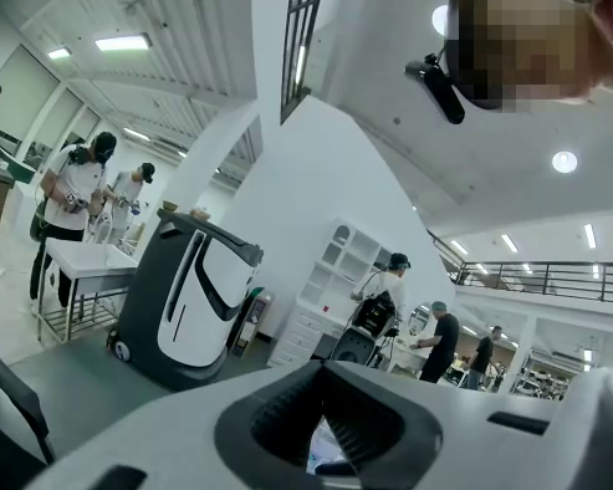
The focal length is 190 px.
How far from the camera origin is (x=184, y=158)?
1.45 meters

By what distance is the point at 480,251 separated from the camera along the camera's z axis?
19.576 ft

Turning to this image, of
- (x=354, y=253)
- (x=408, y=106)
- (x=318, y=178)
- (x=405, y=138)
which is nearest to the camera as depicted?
(x=354, y=253)

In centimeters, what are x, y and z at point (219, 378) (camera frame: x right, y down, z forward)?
(-69.0, 100.6, 116.1)

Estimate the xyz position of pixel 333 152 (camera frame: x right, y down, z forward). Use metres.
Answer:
(0.388, -1.379, 2.653)

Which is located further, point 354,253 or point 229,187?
point 229,187

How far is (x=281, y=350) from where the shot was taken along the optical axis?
67.38 inches

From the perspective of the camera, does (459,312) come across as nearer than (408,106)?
No

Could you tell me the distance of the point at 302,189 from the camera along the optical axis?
8.218 feet

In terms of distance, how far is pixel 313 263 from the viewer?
223.7cm

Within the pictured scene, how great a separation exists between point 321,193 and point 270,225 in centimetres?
81.4

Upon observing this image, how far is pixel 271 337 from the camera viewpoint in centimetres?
221.5

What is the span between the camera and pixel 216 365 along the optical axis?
106.6cm

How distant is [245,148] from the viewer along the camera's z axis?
129.53 inches

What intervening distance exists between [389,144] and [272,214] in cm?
494.1

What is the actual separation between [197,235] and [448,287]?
3.77m

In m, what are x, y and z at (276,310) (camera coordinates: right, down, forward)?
(-0.386, 0.822, 2.267)

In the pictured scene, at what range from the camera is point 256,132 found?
7.207 feet

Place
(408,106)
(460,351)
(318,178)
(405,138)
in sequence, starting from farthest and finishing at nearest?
1. (460,351)
2. (405,138)
3. (408,106)
4. (318,178)

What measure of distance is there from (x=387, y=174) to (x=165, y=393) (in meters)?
3.54

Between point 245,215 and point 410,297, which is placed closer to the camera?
point 245,215

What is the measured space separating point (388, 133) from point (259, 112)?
15.301 ft

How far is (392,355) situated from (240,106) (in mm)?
3436
